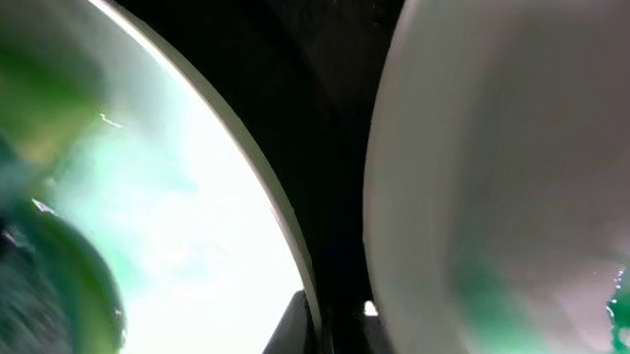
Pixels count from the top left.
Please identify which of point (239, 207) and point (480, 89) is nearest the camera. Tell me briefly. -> Point (480, 89) sits closer.
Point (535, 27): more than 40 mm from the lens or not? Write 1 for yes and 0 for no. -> 1
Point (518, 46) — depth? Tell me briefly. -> About 64 mm from the camera.
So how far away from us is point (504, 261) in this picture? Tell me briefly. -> It's about 78 mm away.
